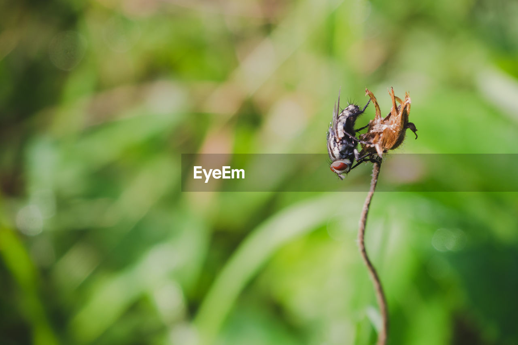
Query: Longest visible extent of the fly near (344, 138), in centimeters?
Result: 1.2cm
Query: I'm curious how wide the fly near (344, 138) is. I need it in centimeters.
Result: 0.5cm
